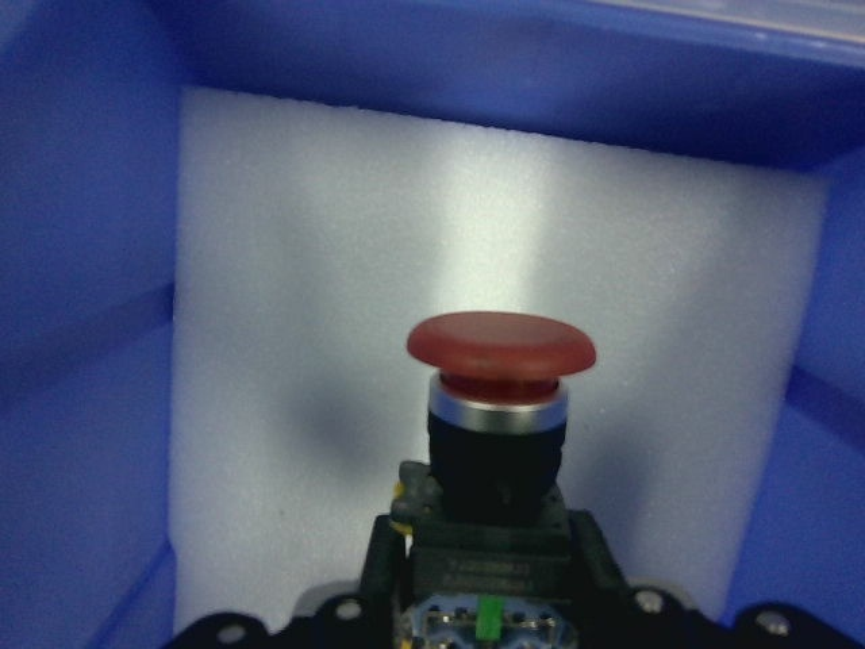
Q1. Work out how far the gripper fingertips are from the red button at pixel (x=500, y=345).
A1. 6.1 centimeters.

